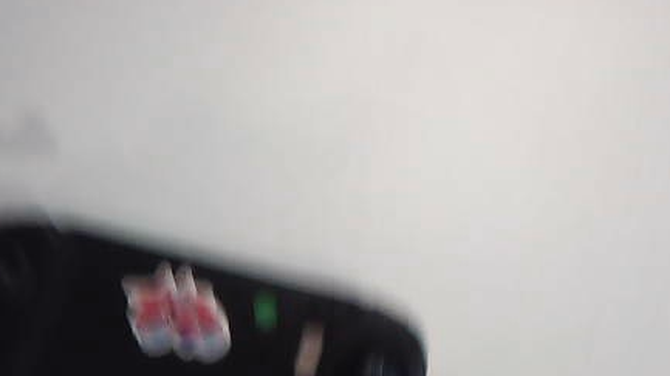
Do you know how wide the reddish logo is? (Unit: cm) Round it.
4 centimeters
